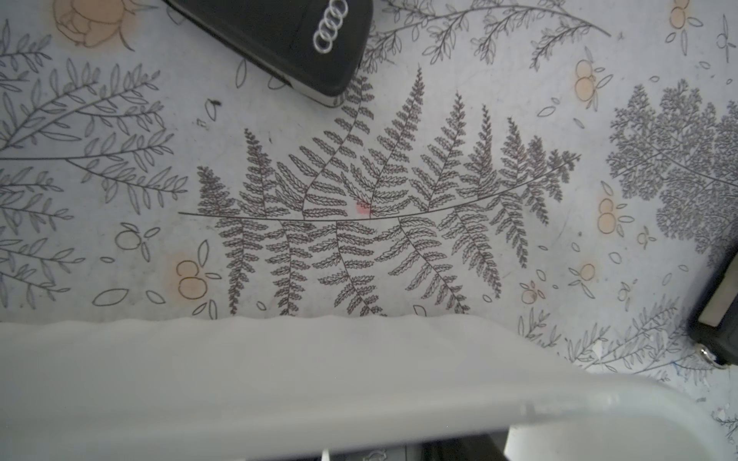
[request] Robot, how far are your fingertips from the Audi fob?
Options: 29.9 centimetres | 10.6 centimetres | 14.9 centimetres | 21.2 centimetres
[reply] 10.6 centimetres
